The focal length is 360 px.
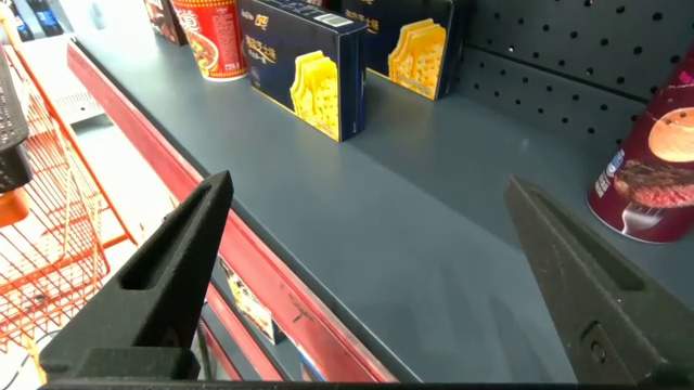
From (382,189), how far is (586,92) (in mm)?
212

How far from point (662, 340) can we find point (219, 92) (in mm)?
437

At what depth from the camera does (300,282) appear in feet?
0.818

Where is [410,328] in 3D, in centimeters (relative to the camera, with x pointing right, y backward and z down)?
(3.7, -21.7, 8.2)

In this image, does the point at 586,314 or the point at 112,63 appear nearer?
the point at 586,314

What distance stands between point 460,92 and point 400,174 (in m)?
0.173

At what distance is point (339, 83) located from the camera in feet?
1.046

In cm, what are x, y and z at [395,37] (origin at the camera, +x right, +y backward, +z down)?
(5.4, -42.6, -18.9)

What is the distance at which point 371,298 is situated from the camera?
0.232 meters

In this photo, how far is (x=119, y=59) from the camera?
0.489 meters

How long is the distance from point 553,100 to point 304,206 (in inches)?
10.44

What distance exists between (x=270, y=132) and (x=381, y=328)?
0.227 metres

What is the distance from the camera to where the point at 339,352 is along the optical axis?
225 millimetres

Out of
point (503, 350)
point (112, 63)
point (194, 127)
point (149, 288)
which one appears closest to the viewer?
point (149, 288)

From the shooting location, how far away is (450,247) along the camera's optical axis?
0.260 m

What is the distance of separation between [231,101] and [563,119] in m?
0.352

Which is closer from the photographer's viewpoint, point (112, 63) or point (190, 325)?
point (190, 325)

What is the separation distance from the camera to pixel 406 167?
0.323m

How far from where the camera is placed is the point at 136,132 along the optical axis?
0.393m

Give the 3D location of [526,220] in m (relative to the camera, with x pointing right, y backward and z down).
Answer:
(0.054, -0.108, 0.008)

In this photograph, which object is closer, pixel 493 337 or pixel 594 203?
pixel 493 337

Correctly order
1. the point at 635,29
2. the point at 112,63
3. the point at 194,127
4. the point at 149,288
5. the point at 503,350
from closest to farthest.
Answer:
the point at 149,288, the point at 503,350, the point at 635,29, the point at 194,127, the point at 112,63

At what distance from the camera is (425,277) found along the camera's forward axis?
24.2 cm
